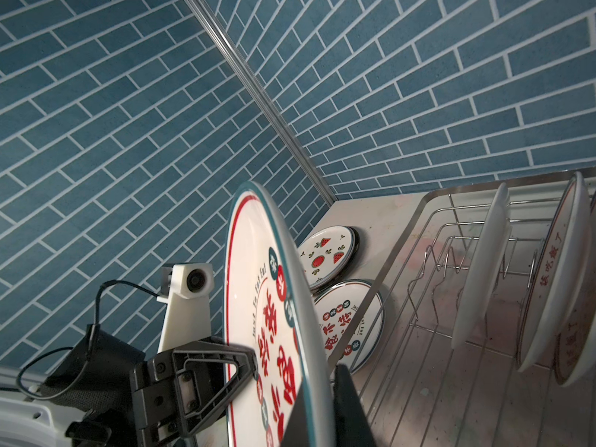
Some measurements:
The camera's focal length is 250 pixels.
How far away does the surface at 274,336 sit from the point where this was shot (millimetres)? I'd estimate 142 millimetres.
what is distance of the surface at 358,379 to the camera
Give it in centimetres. It's about 37.7 centimetres away.
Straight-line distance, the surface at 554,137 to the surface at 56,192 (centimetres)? Somewhere around 100.0 centimetres.
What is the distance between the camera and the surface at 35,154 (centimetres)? The depth is 61.2 centimetres.
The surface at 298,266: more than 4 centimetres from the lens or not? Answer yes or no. yes
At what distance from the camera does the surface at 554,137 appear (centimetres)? Somewhere near 38.4 centimetres.
